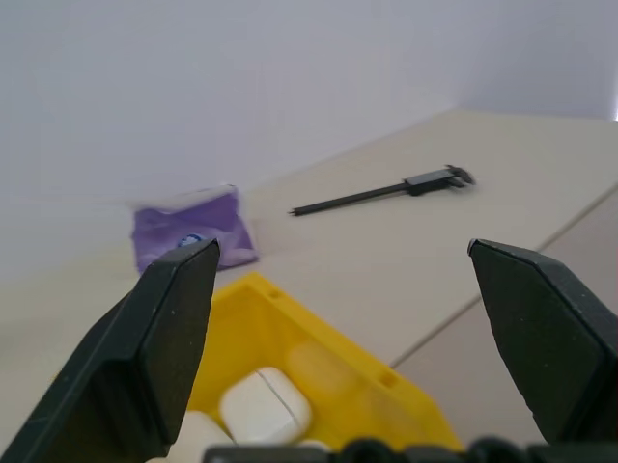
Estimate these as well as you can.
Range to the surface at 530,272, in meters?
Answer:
0.076 m
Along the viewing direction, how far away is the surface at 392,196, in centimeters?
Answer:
46.4 cm
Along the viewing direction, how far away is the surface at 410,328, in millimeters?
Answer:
266 mm
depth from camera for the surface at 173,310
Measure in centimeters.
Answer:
6.9 cm
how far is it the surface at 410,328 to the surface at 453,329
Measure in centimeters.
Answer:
2.8 cm
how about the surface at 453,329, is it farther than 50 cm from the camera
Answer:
no
